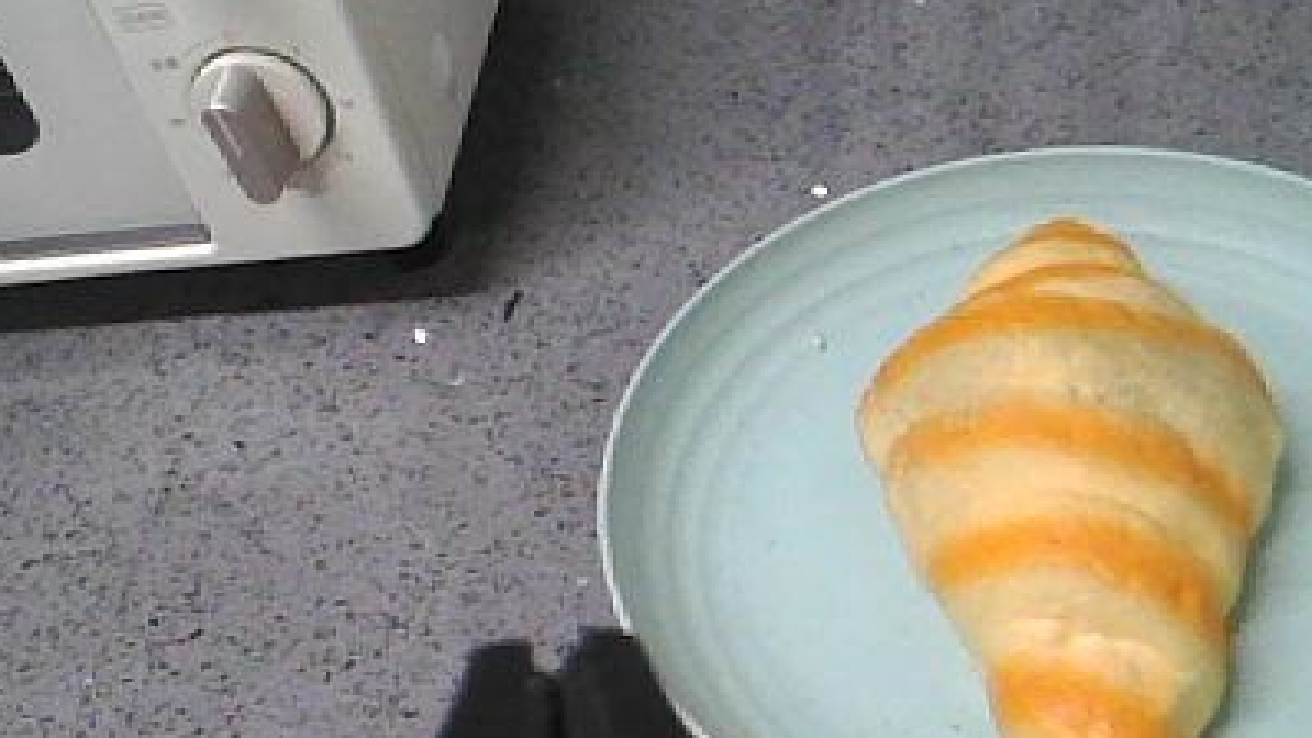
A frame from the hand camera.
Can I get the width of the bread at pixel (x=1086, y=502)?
About 3.0 in.
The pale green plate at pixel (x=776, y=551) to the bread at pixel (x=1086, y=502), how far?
About 3.1 in.
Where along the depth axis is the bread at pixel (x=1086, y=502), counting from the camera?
About 12.1 in.
